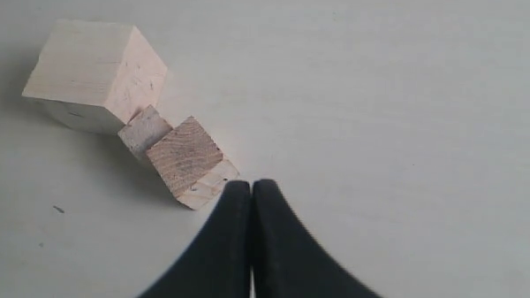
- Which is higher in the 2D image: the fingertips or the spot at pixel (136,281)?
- The fingertips.
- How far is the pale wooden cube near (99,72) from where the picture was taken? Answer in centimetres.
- 36 cm.
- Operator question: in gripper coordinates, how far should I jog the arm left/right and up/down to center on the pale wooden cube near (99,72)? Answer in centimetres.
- 12 cm left and 4 cm down.
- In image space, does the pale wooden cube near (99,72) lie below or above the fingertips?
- Above.
